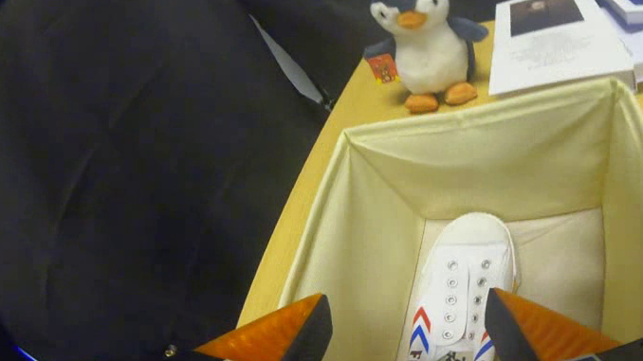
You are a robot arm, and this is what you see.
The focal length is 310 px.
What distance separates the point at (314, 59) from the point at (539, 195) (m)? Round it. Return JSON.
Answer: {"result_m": 0.86}
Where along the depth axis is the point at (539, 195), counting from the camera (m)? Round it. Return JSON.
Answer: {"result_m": 0.22}
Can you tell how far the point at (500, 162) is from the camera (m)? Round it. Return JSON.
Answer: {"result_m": 0.20}
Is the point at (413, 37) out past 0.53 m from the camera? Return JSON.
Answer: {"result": false}
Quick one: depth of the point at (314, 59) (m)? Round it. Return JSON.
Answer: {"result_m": 0.91}
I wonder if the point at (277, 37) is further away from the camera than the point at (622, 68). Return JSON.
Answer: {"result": true}
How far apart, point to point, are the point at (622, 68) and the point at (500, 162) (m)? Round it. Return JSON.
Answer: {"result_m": 0.18}
